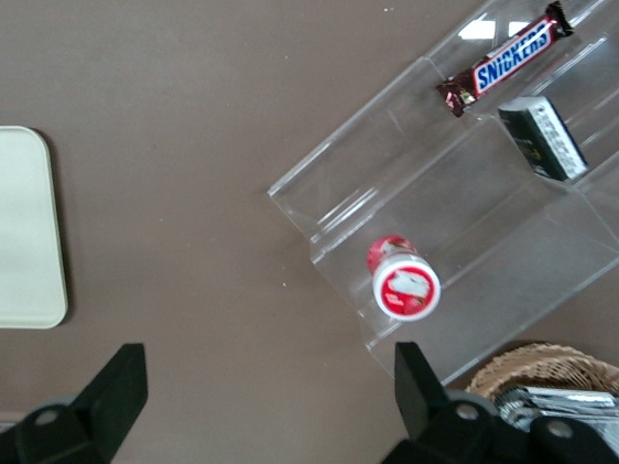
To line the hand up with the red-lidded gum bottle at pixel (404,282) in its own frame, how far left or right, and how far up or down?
97 mm right, then 41 mm down
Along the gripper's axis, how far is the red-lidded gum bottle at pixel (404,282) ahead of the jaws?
197 mm
